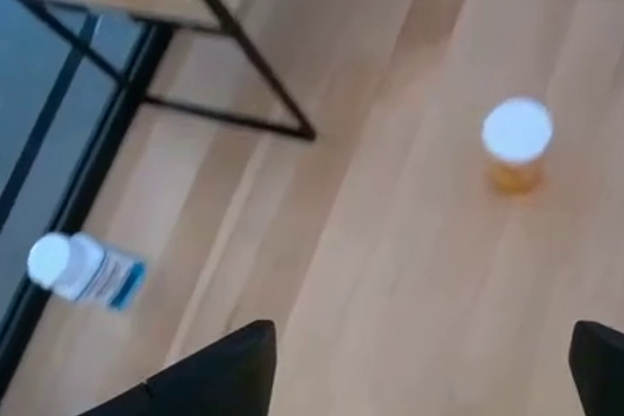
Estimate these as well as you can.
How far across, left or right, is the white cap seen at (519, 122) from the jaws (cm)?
right: 8.6cm

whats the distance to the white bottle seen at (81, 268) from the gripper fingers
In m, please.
0.378m

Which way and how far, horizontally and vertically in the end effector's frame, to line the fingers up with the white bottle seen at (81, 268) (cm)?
left: 24.3cm, then down: 8.5cm

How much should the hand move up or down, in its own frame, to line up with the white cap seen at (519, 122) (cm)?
up: 2.8cm

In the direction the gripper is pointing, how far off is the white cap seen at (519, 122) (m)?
0.258m

